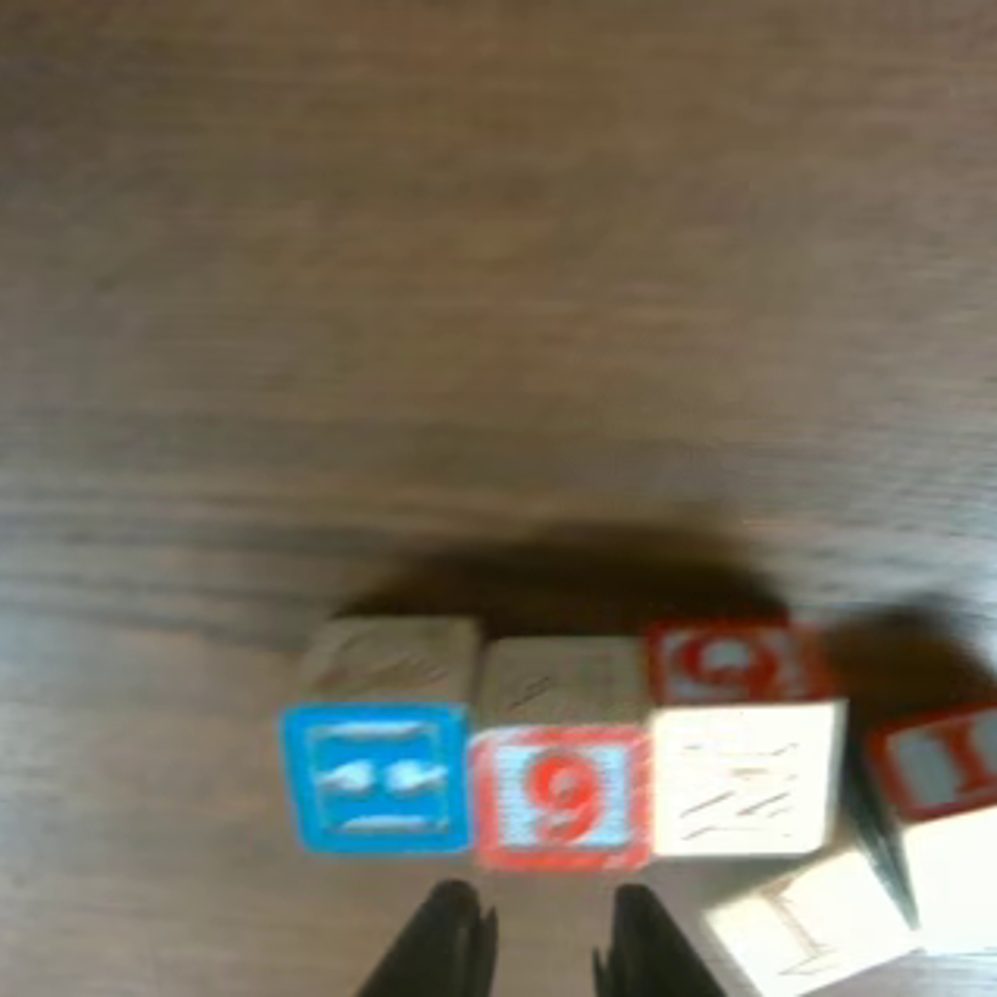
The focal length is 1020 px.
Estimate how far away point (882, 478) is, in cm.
17.6
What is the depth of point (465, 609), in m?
0.190
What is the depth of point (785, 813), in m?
0.170
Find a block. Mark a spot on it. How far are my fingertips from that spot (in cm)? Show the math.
Where the fingertips would meet: at (537, 935), depth: about 9.5 cm
Block: at (377, 779), depth: about 16.9 cm
Forward = object depth - fingertip depth = 16.9 - 9.5 = 7.4 cm
Right of the fingertips: about -2.7 cm
Down from the fingertips: about 0.1 cm
Straight-line distance = sqrt(forward^2 + right^2 + down^2) = sqrt(7.4^2 + (-2.7)^2 + 0.1^2) = 7.9 cm
